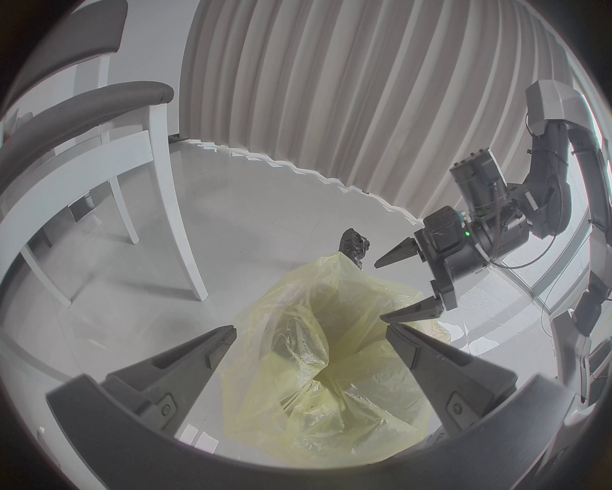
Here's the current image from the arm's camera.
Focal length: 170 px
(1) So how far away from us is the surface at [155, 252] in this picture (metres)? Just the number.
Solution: 0.433
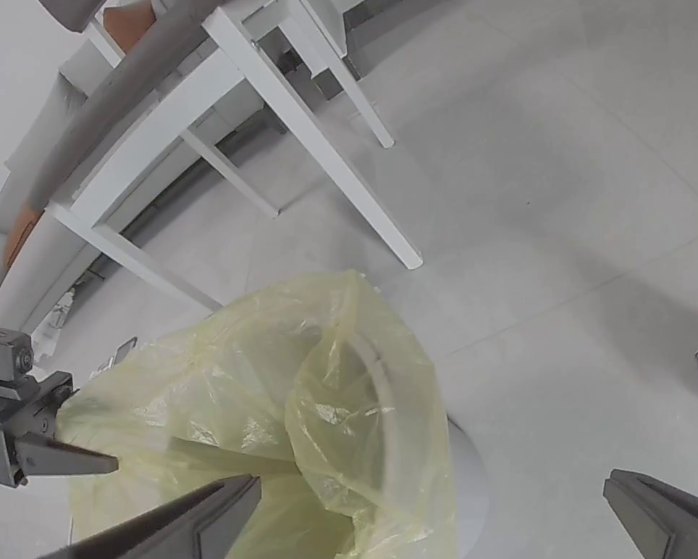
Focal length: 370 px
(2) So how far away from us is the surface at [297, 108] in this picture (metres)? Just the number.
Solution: 0.388
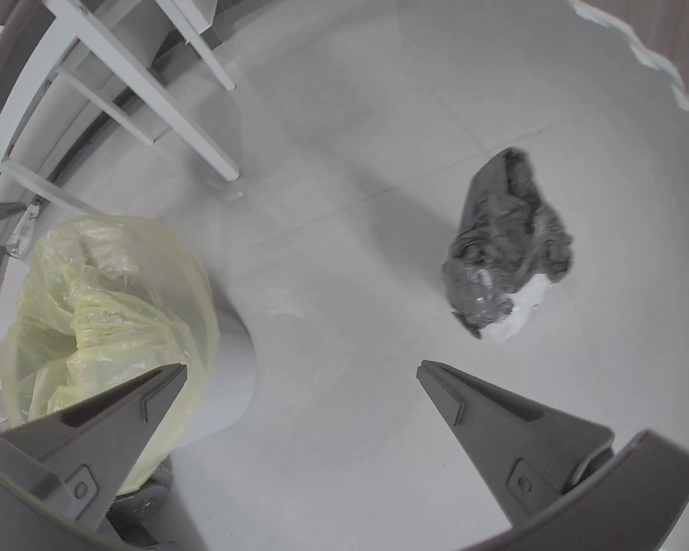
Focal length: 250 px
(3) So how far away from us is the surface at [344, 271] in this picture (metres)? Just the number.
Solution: 0.341
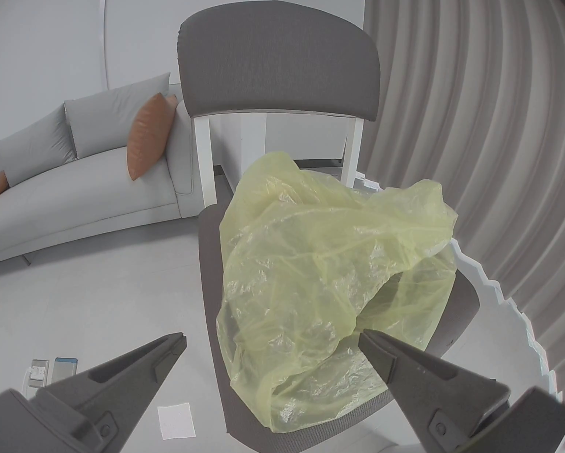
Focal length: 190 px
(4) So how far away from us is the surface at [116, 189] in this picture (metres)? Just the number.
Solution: 0.617
